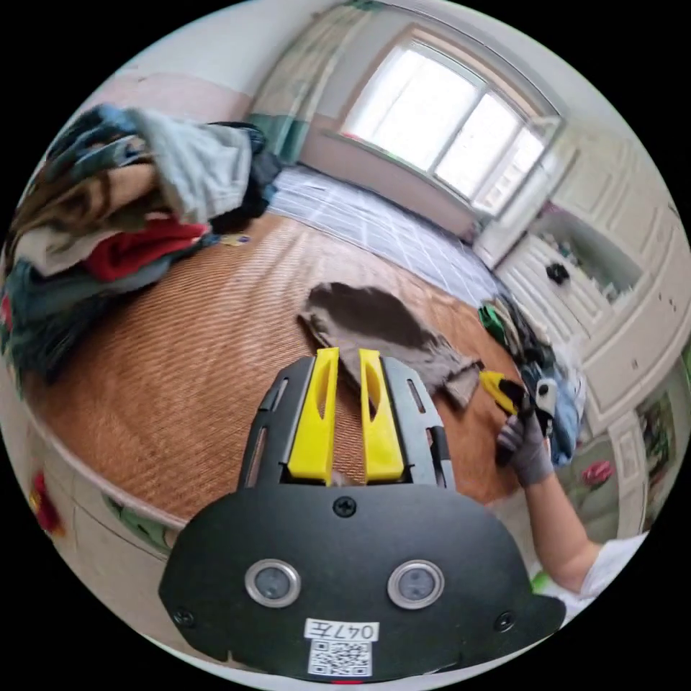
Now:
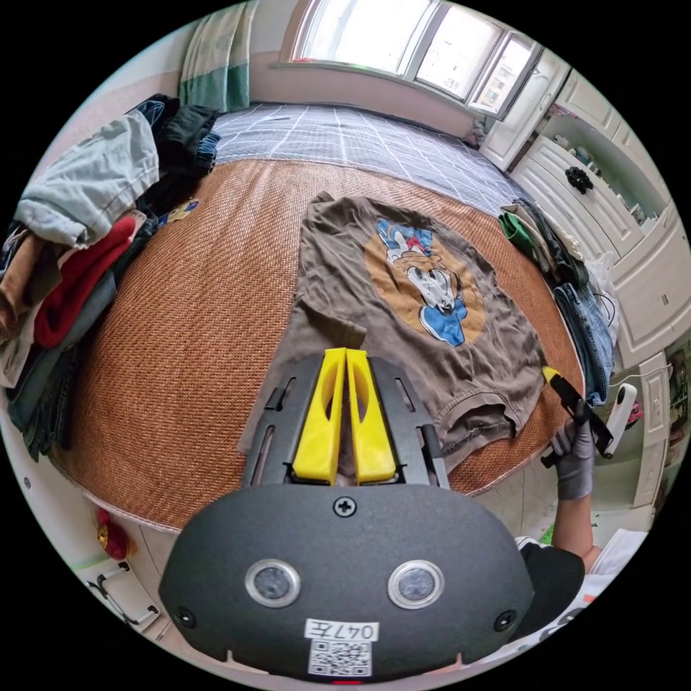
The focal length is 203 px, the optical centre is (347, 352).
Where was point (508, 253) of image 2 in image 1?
[482, 339]
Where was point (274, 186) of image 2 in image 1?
[310, 249]
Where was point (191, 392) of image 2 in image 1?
[221, 381]
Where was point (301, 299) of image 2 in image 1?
[319, 341]
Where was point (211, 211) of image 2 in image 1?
[261, 251]
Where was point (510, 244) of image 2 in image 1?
[485, 331]
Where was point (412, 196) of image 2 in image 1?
[410, 283]
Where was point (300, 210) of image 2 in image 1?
[327, 275]
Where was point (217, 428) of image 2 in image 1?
[238, 416]
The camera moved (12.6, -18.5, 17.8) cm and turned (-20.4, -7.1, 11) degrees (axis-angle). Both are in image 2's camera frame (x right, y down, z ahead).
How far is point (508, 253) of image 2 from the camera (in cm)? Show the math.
Same point in image 1: (482, 339)
Lens distortion: too large to triangulate
Depth by eye ≈ 135.4 cm
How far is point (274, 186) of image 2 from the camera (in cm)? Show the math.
Same point in image 1: (310, 249)
Lens distortion: too large to triangulate
Depth by eye ≈ 96.3 cm
